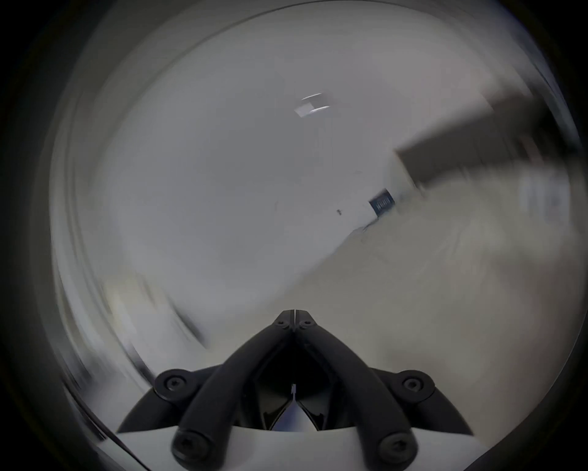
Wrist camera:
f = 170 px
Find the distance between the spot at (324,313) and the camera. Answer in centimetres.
58.2 centimetres
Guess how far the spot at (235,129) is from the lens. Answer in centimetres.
110.6 centimetres
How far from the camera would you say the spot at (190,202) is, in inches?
47.0 inches
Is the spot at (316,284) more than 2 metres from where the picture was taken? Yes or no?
no
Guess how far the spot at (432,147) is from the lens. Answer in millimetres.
636 millimetres
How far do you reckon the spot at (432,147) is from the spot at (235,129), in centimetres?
129.5 centimetres
